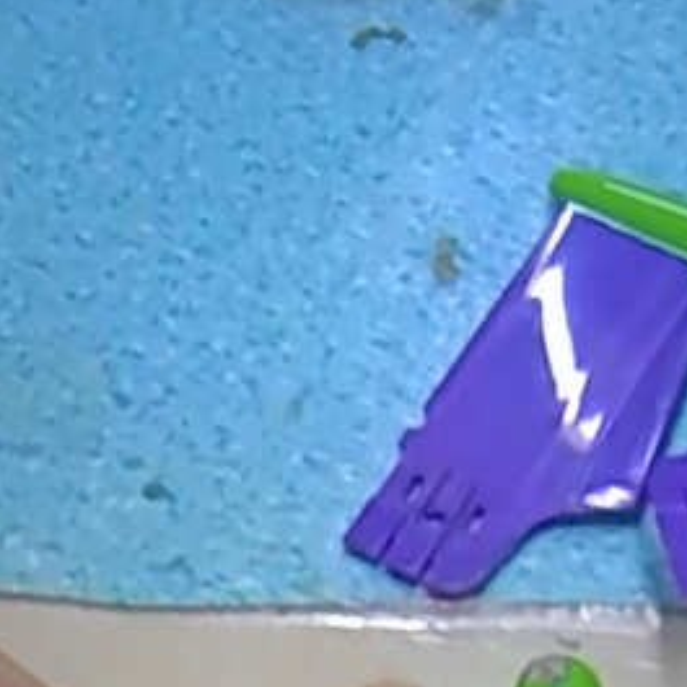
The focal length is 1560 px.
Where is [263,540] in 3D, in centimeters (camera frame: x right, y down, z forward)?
(-1.3, 3.1, 25.1)

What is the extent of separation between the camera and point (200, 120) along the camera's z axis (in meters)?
0.312

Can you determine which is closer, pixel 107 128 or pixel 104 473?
pixel 104 473

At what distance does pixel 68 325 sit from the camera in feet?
0.917

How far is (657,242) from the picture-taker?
0.922ft

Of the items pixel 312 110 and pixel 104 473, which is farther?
pixel 312 110

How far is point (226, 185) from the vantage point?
0.299 meters

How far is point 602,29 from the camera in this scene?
12.85 inches

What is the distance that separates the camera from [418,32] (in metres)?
0.327

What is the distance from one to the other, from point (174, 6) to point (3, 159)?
0.057 m

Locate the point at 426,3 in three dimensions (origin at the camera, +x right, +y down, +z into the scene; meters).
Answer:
(0.018, -0.073, 0.332)

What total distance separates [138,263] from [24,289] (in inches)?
0.84

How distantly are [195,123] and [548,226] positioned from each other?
7.4 cm

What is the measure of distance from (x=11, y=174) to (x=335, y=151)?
6.4cm

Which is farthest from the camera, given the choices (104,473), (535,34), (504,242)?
(535,34)

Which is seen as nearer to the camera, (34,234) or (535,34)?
(34,234)

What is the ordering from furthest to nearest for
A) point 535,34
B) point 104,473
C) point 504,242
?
1. point 535,34
2. point 504,242
3. point 104,473

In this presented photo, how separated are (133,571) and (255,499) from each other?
23 mm

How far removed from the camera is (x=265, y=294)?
0.283 m

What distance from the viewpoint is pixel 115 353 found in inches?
10.84

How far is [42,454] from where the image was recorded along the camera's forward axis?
0.861 feet

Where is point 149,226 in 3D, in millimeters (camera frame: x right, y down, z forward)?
(-37, -22, 294)
